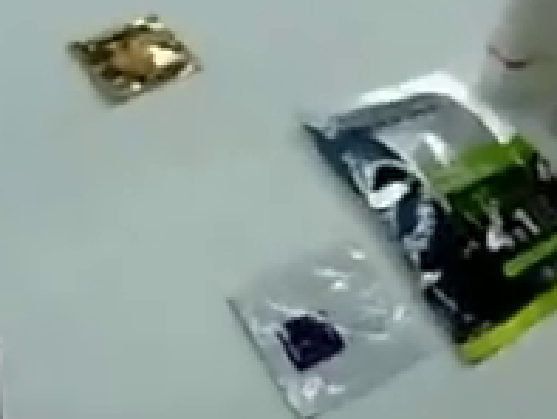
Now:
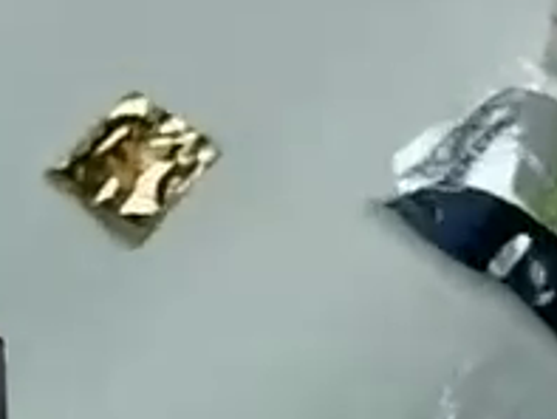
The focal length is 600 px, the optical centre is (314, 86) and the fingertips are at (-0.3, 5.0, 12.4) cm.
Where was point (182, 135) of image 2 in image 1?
[177, 49]
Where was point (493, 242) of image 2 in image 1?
[378, 181]
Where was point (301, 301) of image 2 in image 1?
[218, 173]
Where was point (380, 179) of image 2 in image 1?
[314, 115]
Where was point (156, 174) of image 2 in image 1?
[148, 66]
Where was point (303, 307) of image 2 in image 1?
[218, 177]
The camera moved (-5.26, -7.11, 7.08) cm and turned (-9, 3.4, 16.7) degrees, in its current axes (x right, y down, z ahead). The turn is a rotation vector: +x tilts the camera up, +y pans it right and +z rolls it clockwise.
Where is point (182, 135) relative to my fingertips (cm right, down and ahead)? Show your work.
In image 1: (177, 49)
Lens distortion: small
With the camera's turn undone = (177, 49) rotated by (9, -3.4, -16.7) degrees = (118, 1)
Parallax in y = 1 - 135 = -134 px
Pixels from centre = 1 - 86 = -85 px
Depth = (focal length * move down - pixels from centre * move ahead) / parallax = (600 * (-7.11) - (-85) * 7.08) / (-134) = (-4266 - (-601.8)) / (-134) = -3664.2 / (-134) = 27.3 cm
Right of the camera ~ -6.2 cm
Down from the camera ~ 2.3 cm
Offset = (right, down, depth) - fingertips = (-6.2, 2.3, 27.3) - (-0.3, 5.0, 12.4) = (-5.9, -2.7, 14.9) cm
Between the fingers? no
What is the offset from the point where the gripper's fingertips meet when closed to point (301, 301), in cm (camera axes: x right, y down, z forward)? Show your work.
In image 1: (218, 173)
Lens distortion: small
With the camera's turn undone = (218, 173) rotated by (9, -3.4, -16.7) degrees = (199, 109)
Parallax in y = 109 - 301 = -192 px
Pixels from centre = 109 - 86 = 23 px
Depth = (focal length * move down - pixels from centre * move ahead) / parallax = (600 * (-7.11) - 23 * 7.08) / (-192) = (-4266 - 162.84) / (-192) = -4428.84 / (-192) = 23.1 cm
Right of the camera ~ -0.6 cm
Down from the camera ~ 8.7 cm
Offset = (right, down, depth) - fingertips = (-0.6, 8.7, 23.1) - (-0.3, 5.0, 12.4) = (-0.3, 3.7, 10.7) cm
Between the fingers? no
